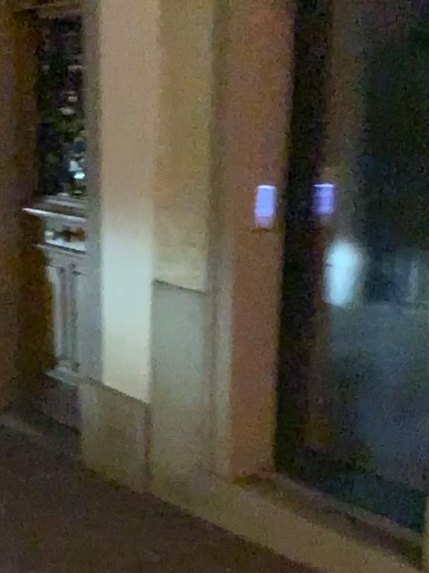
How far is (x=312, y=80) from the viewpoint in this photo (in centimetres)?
369

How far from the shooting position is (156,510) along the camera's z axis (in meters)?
4.14

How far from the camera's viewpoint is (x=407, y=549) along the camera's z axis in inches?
132

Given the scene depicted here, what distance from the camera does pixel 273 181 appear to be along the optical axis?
381cm

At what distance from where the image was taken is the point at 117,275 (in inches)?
179

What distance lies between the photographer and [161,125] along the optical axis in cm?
416

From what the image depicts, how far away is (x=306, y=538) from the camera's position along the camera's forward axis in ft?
11.9

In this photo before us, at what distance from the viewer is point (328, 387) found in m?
3.79
